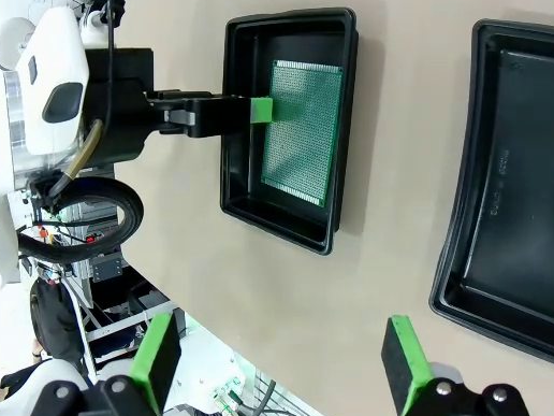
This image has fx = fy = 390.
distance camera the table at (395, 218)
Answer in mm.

It's 287 millimetres away.

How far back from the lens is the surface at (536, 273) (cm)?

21.3 centimetres.

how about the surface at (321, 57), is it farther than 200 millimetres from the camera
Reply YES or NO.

YES

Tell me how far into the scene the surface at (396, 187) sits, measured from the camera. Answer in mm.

Somewhere near 281 millimetres.

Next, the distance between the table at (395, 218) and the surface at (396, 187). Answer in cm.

It comes to 2.4 centimetres.

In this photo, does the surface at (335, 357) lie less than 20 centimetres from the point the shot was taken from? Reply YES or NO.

NO

